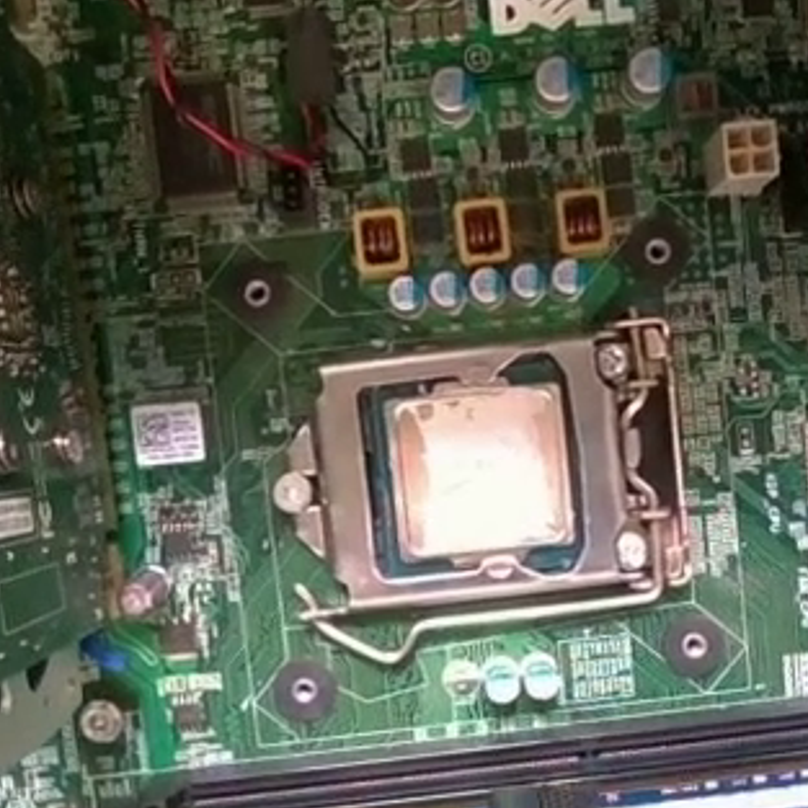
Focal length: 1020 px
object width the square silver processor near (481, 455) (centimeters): 3.2
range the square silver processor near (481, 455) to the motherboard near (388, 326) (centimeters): 3.0
